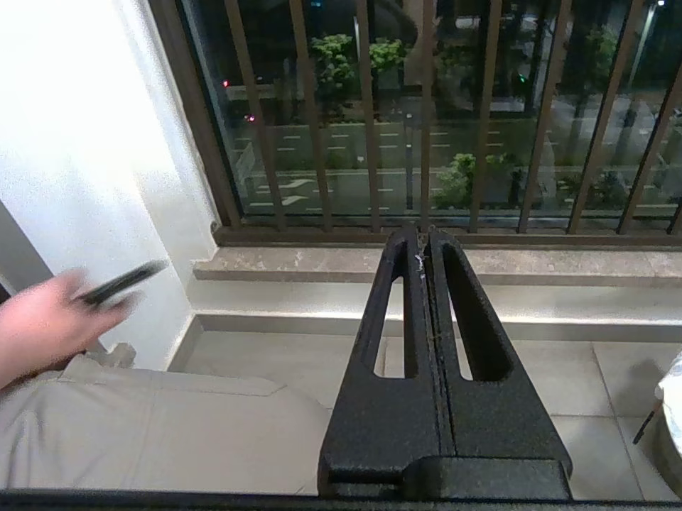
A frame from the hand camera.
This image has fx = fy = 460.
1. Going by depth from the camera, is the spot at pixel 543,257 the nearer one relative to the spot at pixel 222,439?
no
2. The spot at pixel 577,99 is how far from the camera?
~37.5 inches
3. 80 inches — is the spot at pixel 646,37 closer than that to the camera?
yes
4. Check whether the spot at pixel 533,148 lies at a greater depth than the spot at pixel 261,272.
no
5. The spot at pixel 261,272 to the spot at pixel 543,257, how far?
~29.1 inches
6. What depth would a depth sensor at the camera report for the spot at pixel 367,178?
~45.6 inches
